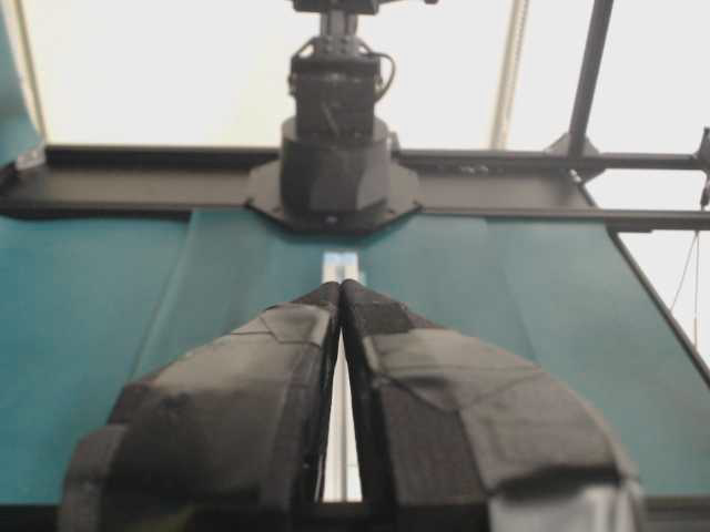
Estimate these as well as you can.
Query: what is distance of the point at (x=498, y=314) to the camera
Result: About 55.3 cm
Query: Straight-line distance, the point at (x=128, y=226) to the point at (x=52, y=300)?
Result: About 13.5 cm
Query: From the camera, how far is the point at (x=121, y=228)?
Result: About 68.4 cm
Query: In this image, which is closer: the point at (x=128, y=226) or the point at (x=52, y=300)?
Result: The point at (x=52, y=300)
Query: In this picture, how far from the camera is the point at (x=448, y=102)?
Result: About 160.6 cm
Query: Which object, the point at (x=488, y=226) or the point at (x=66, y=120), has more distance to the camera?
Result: The point at (x=66, y=120)
